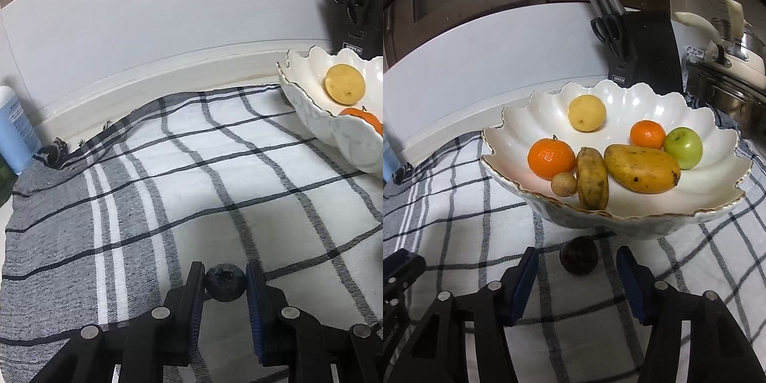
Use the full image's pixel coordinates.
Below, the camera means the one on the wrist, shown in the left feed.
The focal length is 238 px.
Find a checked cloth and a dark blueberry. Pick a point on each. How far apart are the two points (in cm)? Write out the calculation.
Checked cloth: at (150, 196), depth ≈ 19.9 cm
Dark blueberry: at (225, 283), depth ≈ 10.7 cm
Gap in the image plane ≈ 7.9 cm
Depth gap = 19.9 − 10.7 = 9.2 cm
Straight-line distance = √(gap in the image plane² + depth gap²) = √(7.9² + 9.2²) = 12.1 cm
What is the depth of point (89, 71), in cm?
25.6
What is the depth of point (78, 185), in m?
0.22
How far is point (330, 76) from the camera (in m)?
0.24
